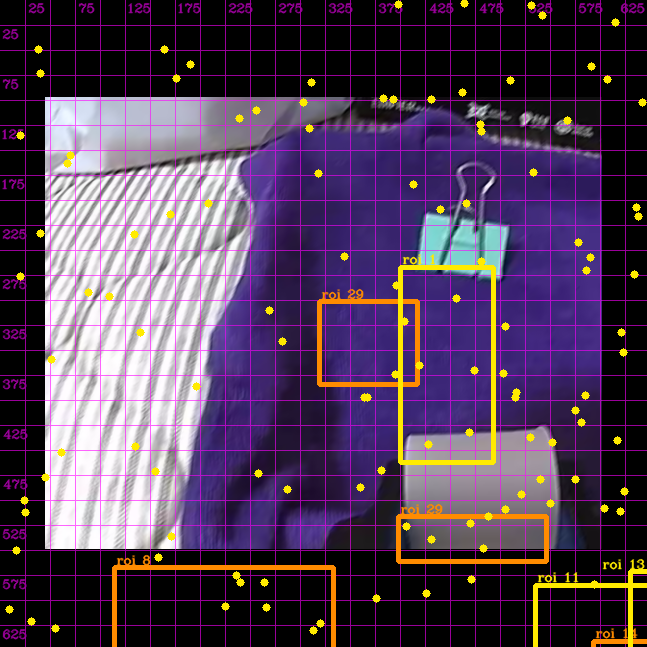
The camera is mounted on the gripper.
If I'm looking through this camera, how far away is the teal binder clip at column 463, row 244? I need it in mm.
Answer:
244 millimetres.
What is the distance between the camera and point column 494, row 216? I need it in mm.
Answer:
About 273 millimetres.
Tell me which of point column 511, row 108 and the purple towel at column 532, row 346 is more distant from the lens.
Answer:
It would be point column 511, row 108.
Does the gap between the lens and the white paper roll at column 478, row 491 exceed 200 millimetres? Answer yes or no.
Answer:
no
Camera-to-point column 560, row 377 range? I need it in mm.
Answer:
Depth: 211 millimetres.
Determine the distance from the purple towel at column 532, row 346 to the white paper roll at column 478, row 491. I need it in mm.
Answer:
Estimated: 142 millimetres.
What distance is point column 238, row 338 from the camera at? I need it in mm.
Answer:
189 millimetres, roughly.
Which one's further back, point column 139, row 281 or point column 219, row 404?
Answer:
That would be point column 139, row 281.
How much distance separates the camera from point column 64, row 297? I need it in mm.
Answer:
Point column 64, row 297 sits about 255 millimetres away.
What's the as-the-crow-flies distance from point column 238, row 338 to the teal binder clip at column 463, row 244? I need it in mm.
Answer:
They're about 119 millimetres apart.
